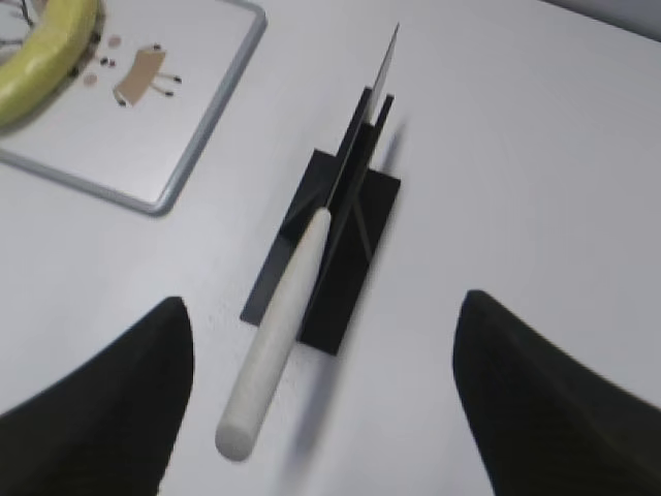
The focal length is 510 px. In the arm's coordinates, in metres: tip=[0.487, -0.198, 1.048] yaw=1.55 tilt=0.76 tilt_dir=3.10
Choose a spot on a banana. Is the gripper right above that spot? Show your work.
Banana: at (54, 47)
Where the gripper would land: (315, 380)
Offset right in the image: about -0.209 m
Offset up in the image: about 0.258 m
Image right, in the arm's axes = (cos(yaw), sin(yaw)) = (cos(1.55), sin(1.55)) = (0.021, 1.000)
Image up, in the arm's axes = (-sin(yaw), cos(yaw)) = (-1.000, 0.021)
Move = offset right * image right + offset up * image up = -0.209 * (0.021, 1.000) + 0.258 * (-1.000, 0.021) = (-0.262, -0.204) m
Target = tip + move = (0.487, -0.198) + (-0.262, -0.204) = (0.225, -0.402) m
Length of the move = sqrt((-0.262)^2 + (-0.204)^2) = 0.332 m
Lined up (within 0.02 m)? 0.332 >= 0.02, so no
